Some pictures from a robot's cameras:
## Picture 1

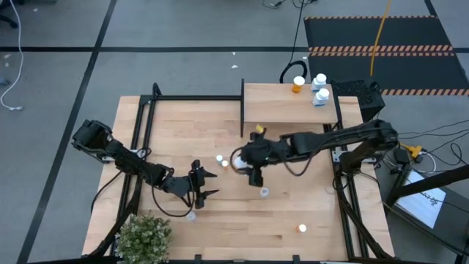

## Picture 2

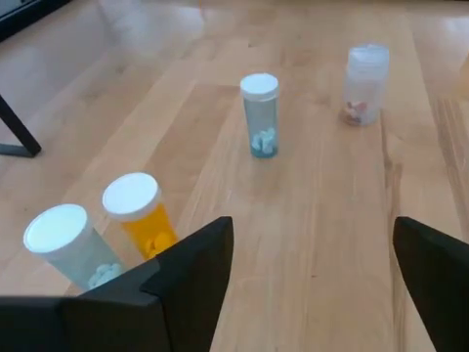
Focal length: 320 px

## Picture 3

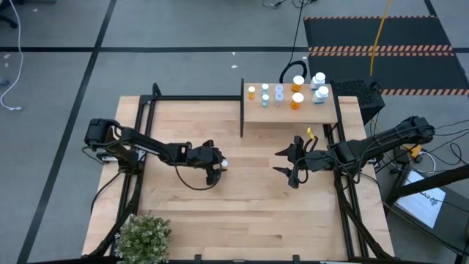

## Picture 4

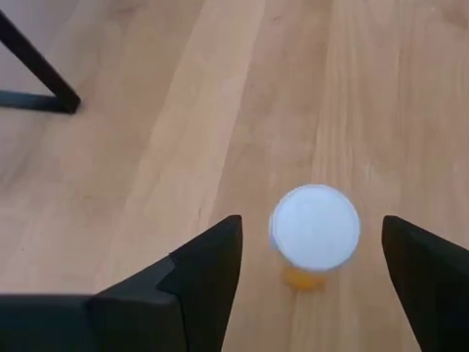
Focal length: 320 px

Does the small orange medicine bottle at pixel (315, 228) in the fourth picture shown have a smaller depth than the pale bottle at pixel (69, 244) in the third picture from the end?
yes
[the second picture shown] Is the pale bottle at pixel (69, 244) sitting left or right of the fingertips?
left
